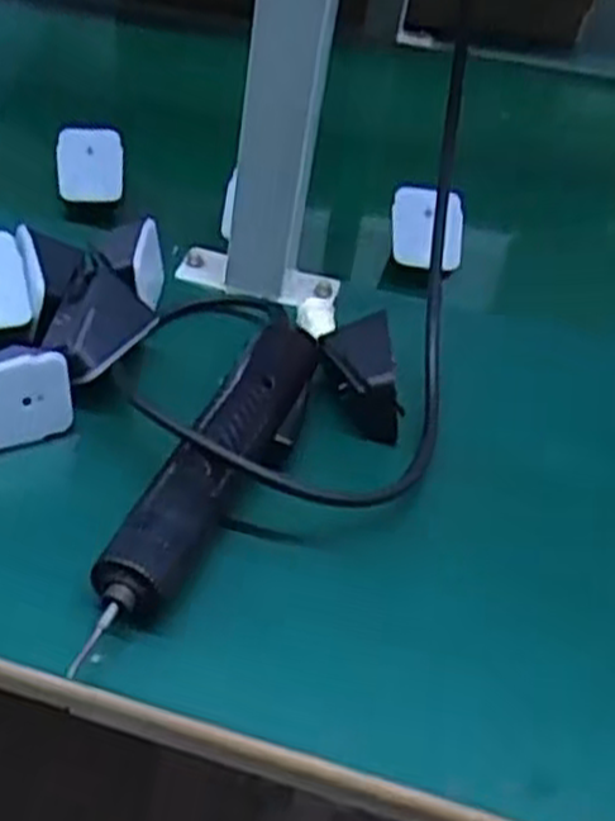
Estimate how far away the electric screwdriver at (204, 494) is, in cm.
45.4
